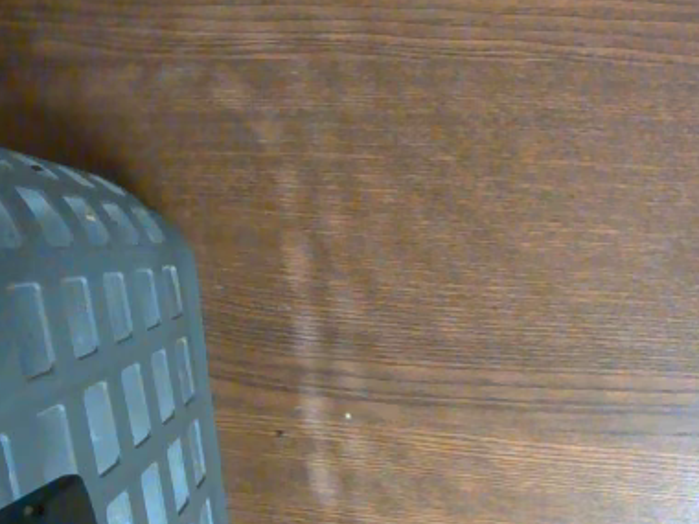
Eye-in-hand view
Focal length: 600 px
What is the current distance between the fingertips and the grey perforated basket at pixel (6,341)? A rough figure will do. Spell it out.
Twelve centimetres.
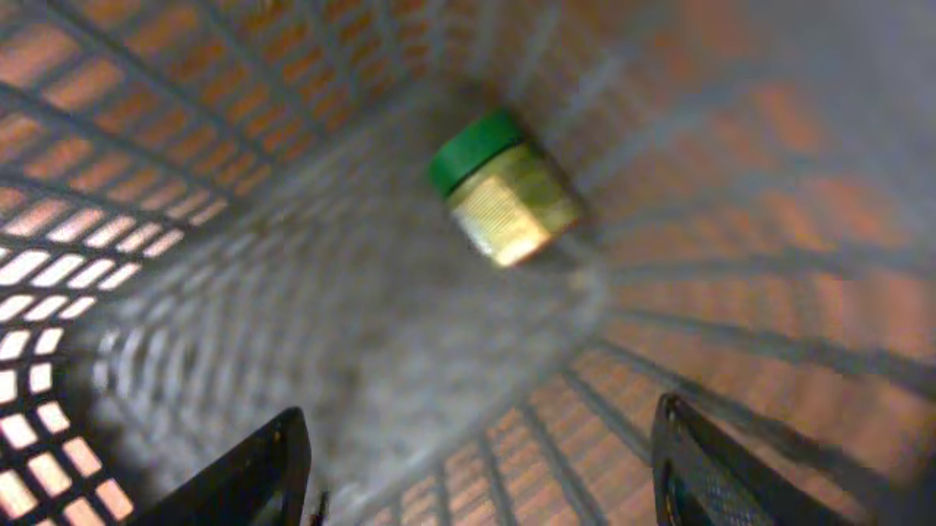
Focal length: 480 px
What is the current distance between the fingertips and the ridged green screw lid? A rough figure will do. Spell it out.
Twenty-two centimetres.
